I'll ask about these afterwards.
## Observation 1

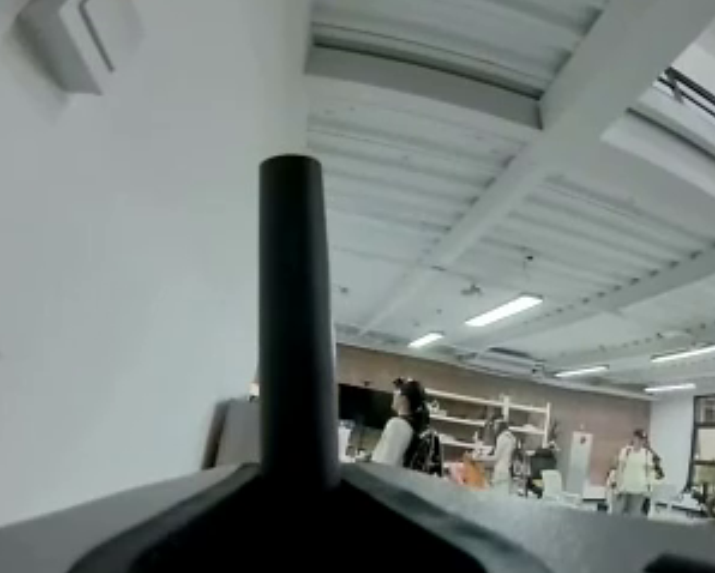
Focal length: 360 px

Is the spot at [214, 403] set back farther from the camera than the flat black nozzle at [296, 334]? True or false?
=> True.
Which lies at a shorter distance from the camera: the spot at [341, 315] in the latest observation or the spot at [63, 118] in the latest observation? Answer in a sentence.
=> Between the spot at [341, 315] in the latest observation and the spot at [63, 118] in the latest observation, the lens is nearest to the spot at [63, 118] in the latest observation.
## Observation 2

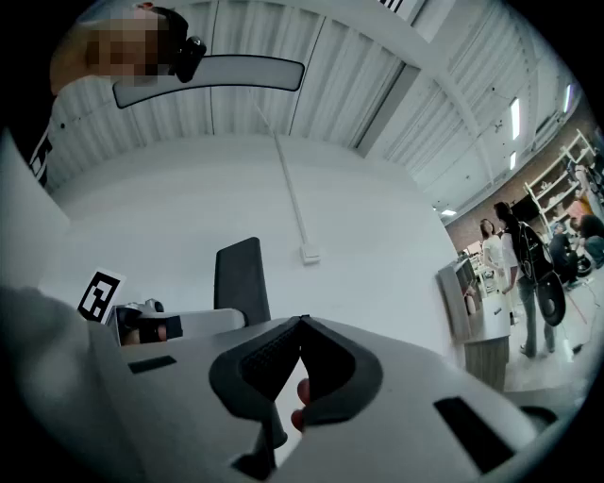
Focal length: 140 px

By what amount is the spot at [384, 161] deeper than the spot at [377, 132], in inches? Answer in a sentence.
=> The spot at [384, 161] is farther from the camera than the spot at [377, 132] by 17.4 in.
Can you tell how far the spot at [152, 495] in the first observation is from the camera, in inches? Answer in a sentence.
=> Looking through the camera, the spot at [152, 495] in the first observation is about 2.9 in away.
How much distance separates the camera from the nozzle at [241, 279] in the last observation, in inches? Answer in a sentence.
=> The camera is separated from the nozzle at [241, 279] in the last observation by 6.4 in.
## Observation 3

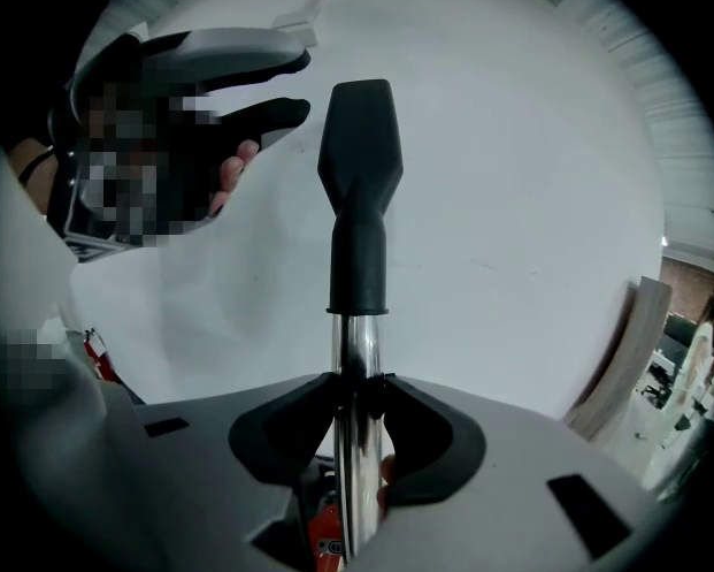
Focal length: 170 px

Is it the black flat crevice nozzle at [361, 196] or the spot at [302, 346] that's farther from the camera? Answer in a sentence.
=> Of the black flat crevice nozzle at [361, 196] and the spot at [302, 346], the more distant from the viewpoint is the spot at [302, 346].
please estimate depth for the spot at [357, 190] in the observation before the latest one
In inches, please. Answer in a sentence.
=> From the lens, the spot at [357, 190] in the observation before the latest one is about 42.5 in away.
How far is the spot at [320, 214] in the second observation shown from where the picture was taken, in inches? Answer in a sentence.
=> The spot at [320, 214] in the second observation shown has a depth from the camera of 33.2 in.
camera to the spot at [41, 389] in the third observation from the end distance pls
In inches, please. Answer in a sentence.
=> The camera sees the spot at [41, 389] in the third observation from the end at a depth of 10.6 in.
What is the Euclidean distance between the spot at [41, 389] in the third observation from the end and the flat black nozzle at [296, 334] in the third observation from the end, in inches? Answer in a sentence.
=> A string stretched from the spot at [41, 389] in the third observation from the end to the flat black nozzle at [296, 334] in the third observation from the end would measure 13.7 in.
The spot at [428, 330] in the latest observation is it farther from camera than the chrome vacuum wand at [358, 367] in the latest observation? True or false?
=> True.
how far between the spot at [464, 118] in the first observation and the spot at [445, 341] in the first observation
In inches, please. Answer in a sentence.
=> A string stretched from the spot at [464, 118] in the first observation to the spot at [445, 341] in the first observation would measure 173.1 in.
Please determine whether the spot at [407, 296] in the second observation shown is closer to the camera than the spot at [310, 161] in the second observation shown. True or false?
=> True.
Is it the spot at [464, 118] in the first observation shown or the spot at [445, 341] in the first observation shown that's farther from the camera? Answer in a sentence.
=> Comparing the spot at [445, 341] in the first observation shown and the spot at [464, 118] in the first observation shown, the more distant object is the spot at [445, 341] in the first observation shown.
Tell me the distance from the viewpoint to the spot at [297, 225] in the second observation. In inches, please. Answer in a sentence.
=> The camera is separated from the spot at [297, 225] in the second observation by 30.1 in.
